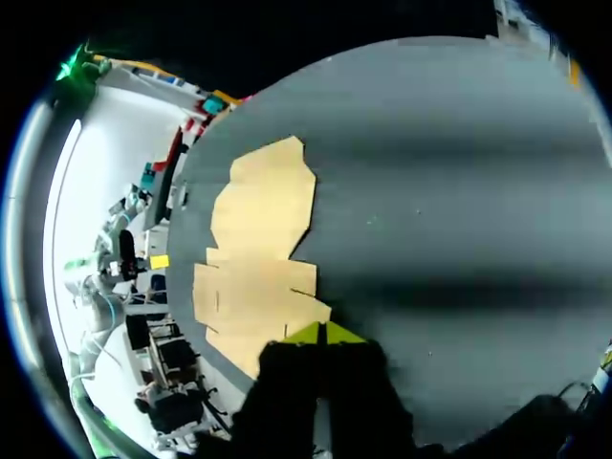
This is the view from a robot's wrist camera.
From the lens, the surface at (x=426, y=369) is about 0.149 m away.
The camera is separated from the surface at (x=442, y=128) by 0.160 m.
Relative to the camera, the surface at (x=347, y=217) sits at a depth of 0.216 m.
The estimated distance from the surface at (x=347, y=217) to the surface at (x=195, y=359) is 3.210 m.
In the comparison between the surface at (x=403, y=317) and the surface at (x=195, y=359), the closer to the camera is the surface at (x=403, y=317).
The straight-line distance between the surface at (x=280, y=86) and the surface at (x=403, y=317) is 0.477 m.
The straight-line distance between the surface at (x=442, y=128) and the surface at (x=426, y=369) is 0.251 m.
